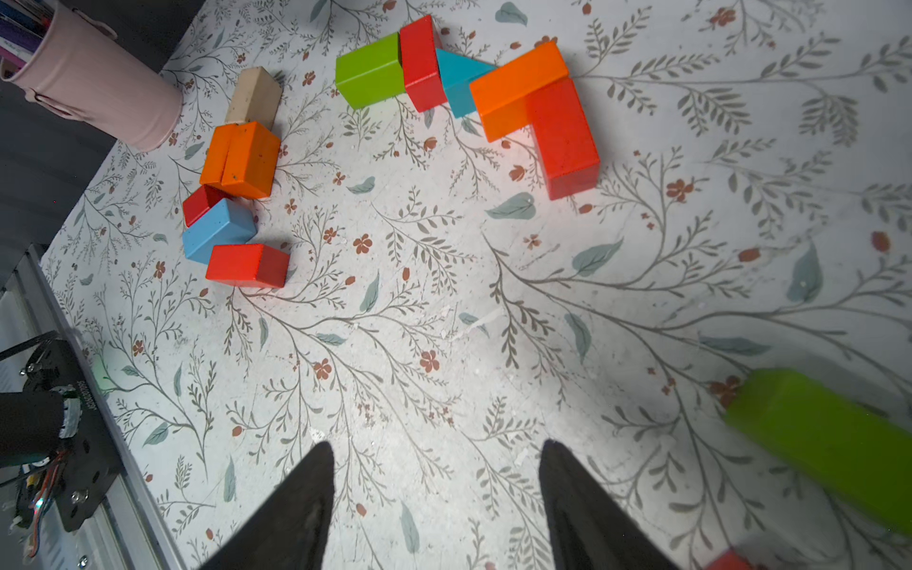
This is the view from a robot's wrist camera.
Which way should you move, and how far in each direction, so you point directly at the orange wooden block at (501, 90)? No need to be exact. Write numbers in words. -> right by four centimetres, up by ten centimetres
Distance from the jaw tips to the orange wooden block at (501, 90) along the approach axis? No need to be exact. Write numbers in words. -> eighteen centimetres
How big a vertical shift, in the gripper's own frame, aims the gripper at the green brick at (368, 70)? No need to be exact. Write numbers in words. -> up by eleven centimetres
How far to the side of the end effector does the red wooden brick at (251, 264) lie? No need to be exact. Write numbers in words. -> left by fifteen centimetres
Estimate the distance between the camera and the green brick at (368, 70). No need to be exact. Write numbers in words. -> twenty-six centimetres
Relative to the gripper, how far over to the left or right is the green brick at (368, 70)? No need to be exact. Write numbers in words. -> left by six centimetres
